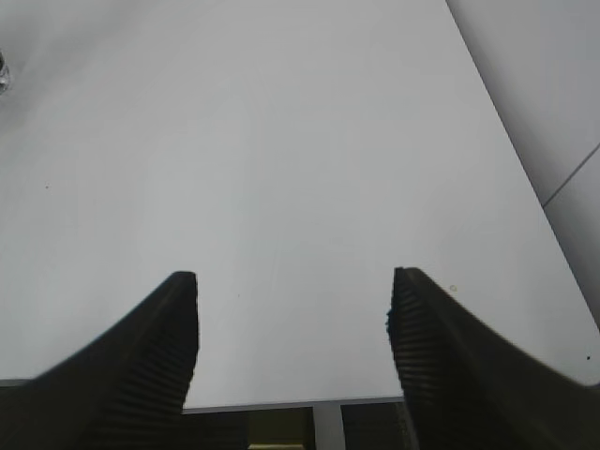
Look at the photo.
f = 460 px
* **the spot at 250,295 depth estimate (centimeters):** 37
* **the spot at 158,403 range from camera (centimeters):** 9
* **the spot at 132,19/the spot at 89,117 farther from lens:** spot at 132,19
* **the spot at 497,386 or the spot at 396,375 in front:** spot at 497,386
